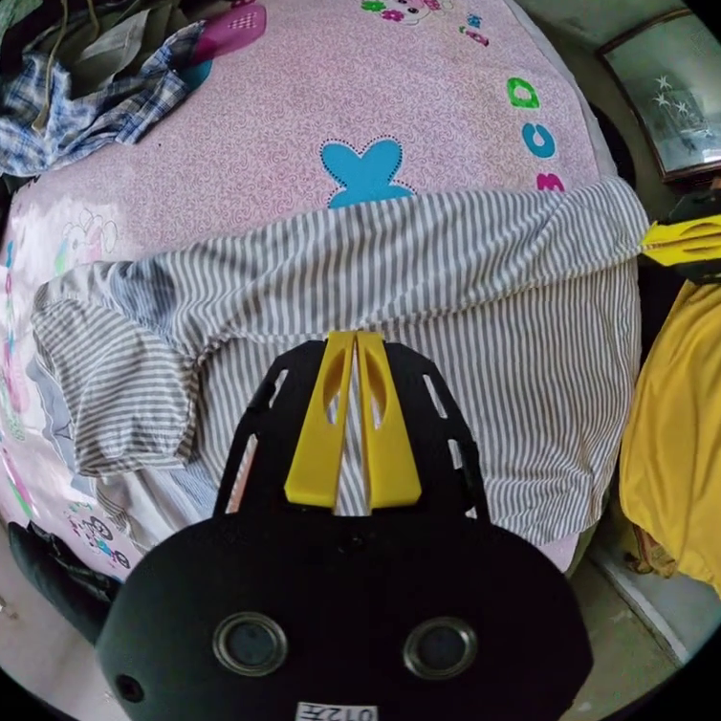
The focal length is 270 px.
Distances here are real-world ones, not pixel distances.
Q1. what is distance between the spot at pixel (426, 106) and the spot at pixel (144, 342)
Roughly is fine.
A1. approx. 409 mm

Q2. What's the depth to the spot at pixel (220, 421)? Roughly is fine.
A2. approx. 256 mm

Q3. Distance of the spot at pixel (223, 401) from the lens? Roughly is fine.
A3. approx. 254 mm

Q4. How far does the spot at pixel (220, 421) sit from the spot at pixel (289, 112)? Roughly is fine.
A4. approx. 347 mm

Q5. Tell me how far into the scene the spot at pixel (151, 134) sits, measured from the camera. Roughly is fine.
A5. approx. 194 mm

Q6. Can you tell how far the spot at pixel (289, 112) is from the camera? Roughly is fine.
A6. approx. 208 mm

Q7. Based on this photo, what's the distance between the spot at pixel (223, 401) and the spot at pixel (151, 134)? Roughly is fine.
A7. approx. 354 mm

